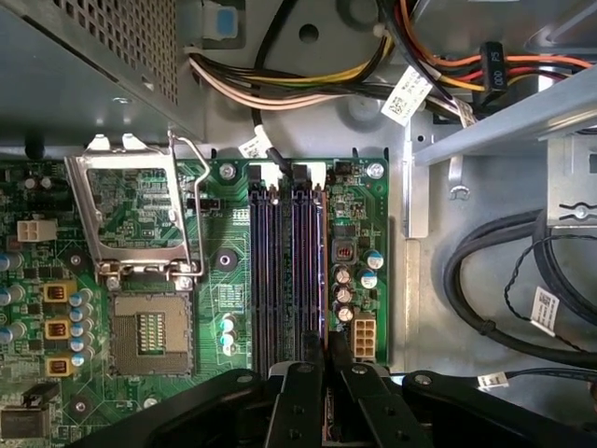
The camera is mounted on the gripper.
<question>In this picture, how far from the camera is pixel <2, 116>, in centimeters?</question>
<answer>Somewhere near 13.0 cm.</answer>
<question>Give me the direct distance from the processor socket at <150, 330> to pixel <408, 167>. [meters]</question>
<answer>It comes to 0.152 m.</answer>
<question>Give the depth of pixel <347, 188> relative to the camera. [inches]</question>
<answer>Maybe 7.1 in.</answer>
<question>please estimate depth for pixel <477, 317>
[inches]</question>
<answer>I'd say 7.4 in.</answer>
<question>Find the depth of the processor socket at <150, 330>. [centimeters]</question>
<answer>It's 18.2 cm away.</answer>
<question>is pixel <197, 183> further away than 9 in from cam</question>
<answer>No.</answer>
